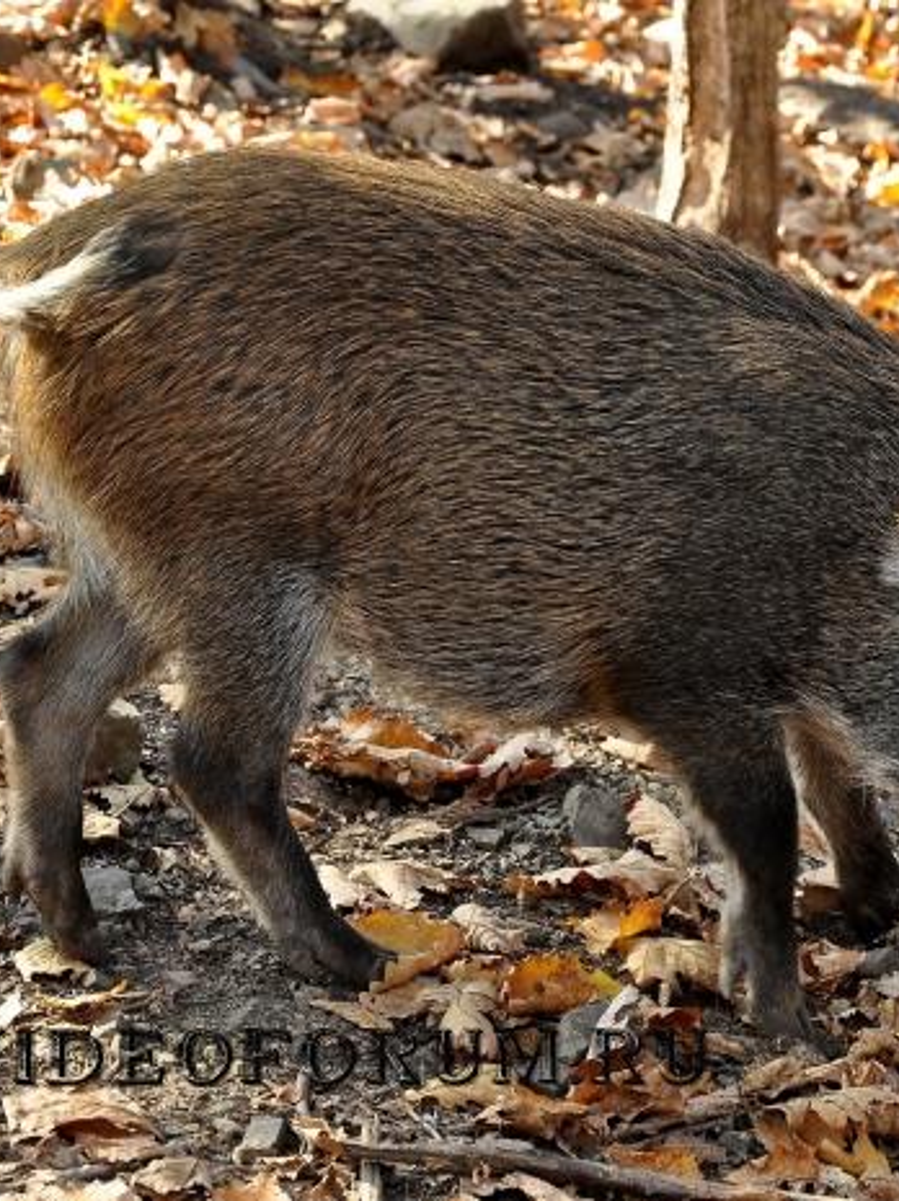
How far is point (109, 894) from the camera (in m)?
4.270
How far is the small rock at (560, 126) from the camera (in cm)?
1015.2
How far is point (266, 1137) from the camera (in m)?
3.430
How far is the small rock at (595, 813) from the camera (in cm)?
480.1
